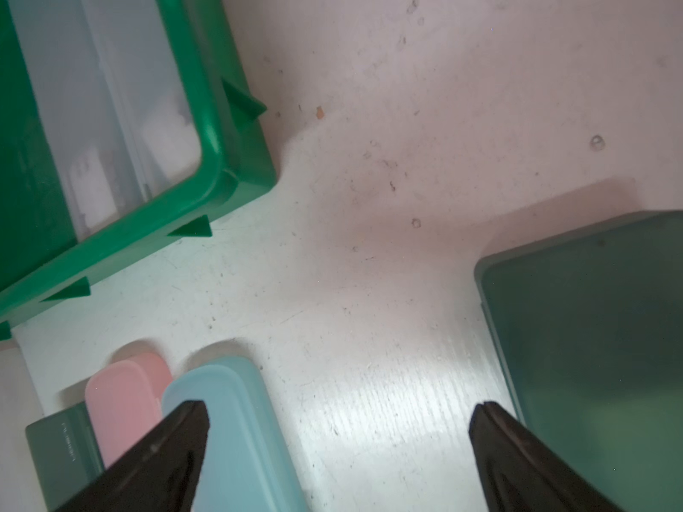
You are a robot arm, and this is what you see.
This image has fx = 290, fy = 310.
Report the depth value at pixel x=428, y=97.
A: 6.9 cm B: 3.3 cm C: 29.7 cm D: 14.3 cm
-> D
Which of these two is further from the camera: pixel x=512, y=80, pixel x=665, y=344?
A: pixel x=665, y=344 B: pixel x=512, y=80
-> B
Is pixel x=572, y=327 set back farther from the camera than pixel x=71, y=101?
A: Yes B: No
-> B
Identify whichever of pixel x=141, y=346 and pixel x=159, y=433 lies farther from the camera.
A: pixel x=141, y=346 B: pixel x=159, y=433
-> A
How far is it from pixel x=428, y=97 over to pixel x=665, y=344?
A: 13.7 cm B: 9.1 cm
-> A
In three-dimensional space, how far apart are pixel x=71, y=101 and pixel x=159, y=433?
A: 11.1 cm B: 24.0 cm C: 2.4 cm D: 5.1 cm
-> B
